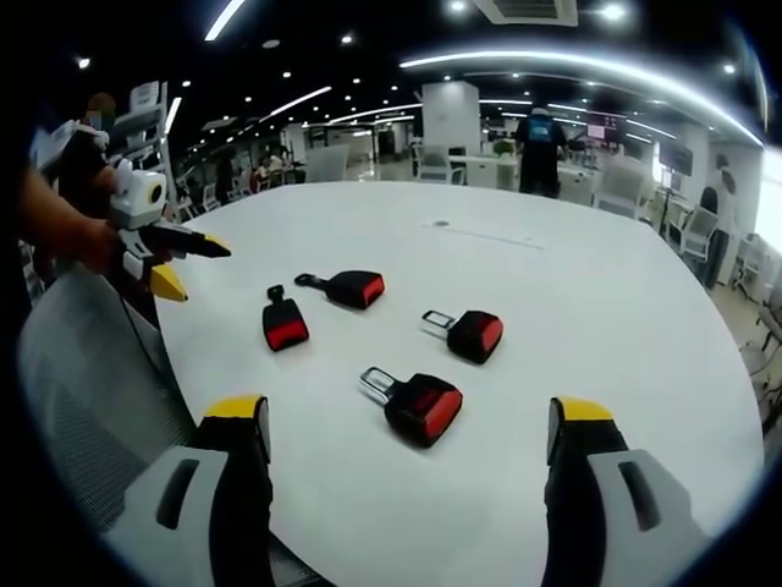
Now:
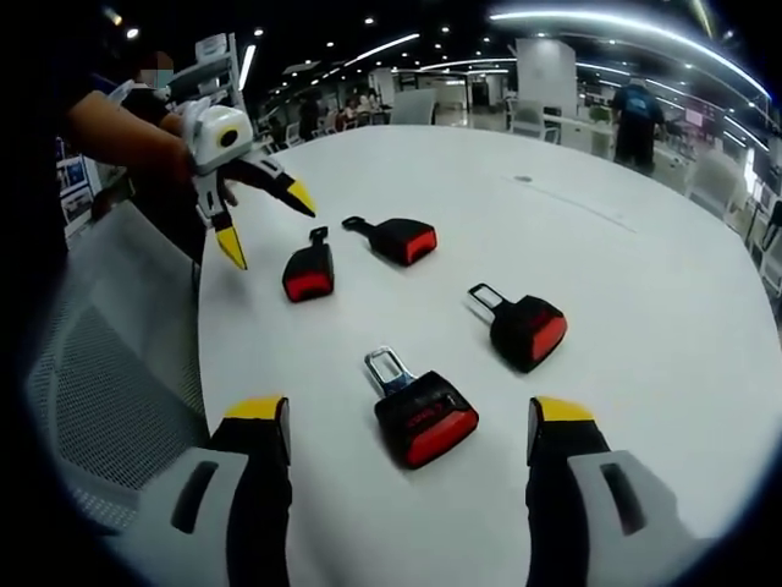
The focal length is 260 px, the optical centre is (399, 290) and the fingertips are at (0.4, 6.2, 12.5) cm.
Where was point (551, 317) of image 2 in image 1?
[490, 321]
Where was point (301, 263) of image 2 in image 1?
[276, 315]
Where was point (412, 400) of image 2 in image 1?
[412, 393]
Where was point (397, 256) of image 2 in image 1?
[354, 301]
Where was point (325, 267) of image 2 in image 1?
[300, 316]
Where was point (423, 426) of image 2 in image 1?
[429, 408]
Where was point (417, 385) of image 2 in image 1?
[411, 384]
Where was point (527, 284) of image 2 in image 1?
[466, 304]
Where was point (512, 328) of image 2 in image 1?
[463, 335]
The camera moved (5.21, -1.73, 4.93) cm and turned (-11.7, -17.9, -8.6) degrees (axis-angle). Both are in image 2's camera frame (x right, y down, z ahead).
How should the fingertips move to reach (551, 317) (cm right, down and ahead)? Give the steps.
In image 1: (490, 321)
Lens distortion: too large to triangulate
Estimated depth ≈ 16.5 cm
Right of the camera ≈ 11.1 cm
Down from the camera ≈ 1.9 cm
Offset = (right, down, depth) - fingertips = (11.1, 1.9, 16.5) - (0.4, 6.2, 12.5) = (10.7, -4.3, 4.0) cm
Between the fingers? no
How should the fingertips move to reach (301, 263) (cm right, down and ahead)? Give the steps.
In image 1: (276, 315)
Lens distortion: too large to triangulate
Estimated depth ≈ 25.9 cm
Right of the camera ≈ -10.3 cm
Down from the camera ≈ -2.9 cm
Offset = (right, down, depth) - fingertips = (-10.3, -2.9, 25.9) - (0.4, 6.2, 12.5) = (-10.7, -9.1, 13.4) cm
Between the fingers? no
